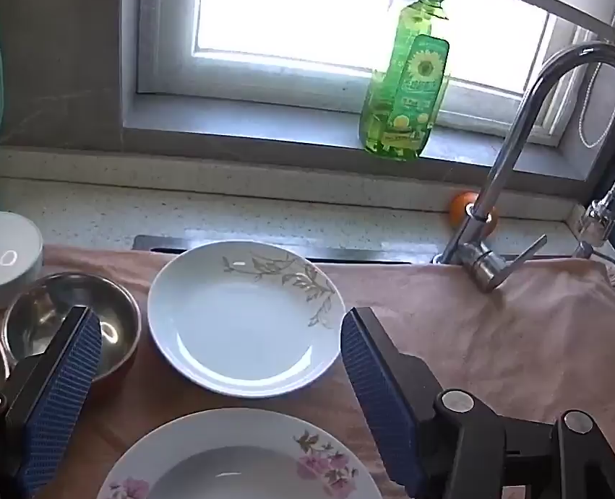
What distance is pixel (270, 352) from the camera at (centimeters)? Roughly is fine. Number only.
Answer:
39
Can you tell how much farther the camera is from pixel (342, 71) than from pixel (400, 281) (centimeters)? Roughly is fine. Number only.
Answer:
15
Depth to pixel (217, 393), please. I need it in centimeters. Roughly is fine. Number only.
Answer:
35
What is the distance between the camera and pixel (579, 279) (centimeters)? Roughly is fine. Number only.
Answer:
57
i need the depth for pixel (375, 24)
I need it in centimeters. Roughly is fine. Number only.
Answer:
63
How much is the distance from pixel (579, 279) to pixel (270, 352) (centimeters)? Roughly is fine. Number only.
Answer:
47
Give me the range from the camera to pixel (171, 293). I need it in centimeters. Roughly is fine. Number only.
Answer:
40
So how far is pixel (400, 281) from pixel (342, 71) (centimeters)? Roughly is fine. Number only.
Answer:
34
